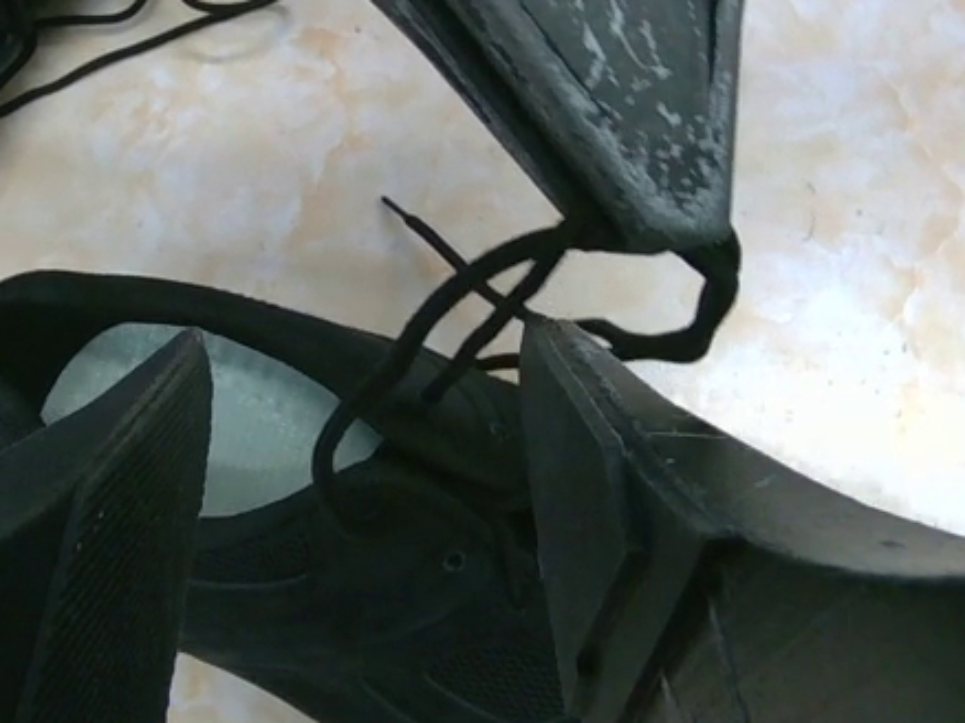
Prompt: If the image were flipped top to bottom before planning, on which side, right or left, would the smooth pale insole appear?
Response: left

Prompt: If this photo were flipped top to bottom, which half would the smooth pale insole appear in, right or left?
Response: left

